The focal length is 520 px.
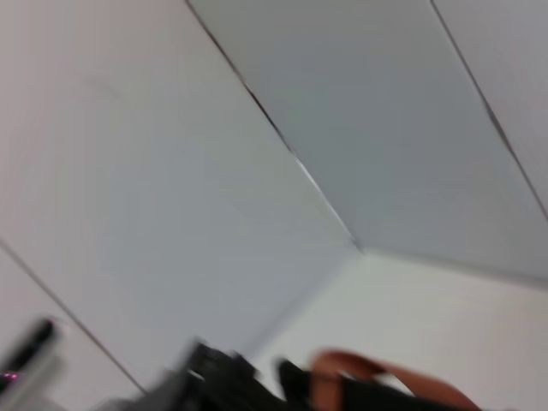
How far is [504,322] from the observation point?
0.529m

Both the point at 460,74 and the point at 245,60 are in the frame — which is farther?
the point at 245,60

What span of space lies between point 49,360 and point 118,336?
9.5 centimetres

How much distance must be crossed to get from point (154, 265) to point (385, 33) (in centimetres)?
47.6

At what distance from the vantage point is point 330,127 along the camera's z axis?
0.687m

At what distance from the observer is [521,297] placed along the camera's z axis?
1.784 ft

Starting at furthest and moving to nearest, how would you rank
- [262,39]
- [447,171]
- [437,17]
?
[262,39], [447,171], [437,17]

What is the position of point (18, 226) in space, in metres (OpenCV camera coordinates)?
(-0.343, 0.026, 0.687)

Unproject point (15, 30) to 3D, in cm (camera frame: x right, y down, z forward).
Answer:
(-33.2, -22.2, 65.7)

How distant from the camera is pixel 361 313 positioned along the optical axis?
681 mm

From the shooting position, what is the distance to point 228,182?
0.811 meters

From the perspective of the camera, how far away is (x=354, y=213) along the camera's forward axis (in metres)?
0.817

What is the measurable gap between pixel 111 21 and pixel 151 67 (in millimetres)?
76

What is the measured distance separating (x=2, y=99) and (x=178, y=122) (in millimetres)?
227

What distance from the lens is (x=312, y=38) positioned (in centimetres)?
57.6

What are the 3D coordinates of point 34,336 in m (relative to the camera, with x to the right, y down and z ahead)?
(-0.321, 0.171, 0.686)

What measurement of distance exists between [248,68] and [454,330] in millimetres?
457

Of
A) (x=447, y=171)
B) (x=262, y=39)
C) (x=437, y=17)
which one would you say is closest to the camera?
(x=437, y=17)

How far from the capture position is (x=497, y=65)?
40.7 centimetres

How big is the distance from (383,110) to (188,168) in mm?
332

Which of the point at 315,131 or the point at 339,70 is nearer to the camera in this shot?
the point at 339,70

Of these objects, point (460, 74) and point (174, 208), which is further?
point (174, 208)

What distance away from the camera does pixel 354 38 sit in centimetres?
51.8
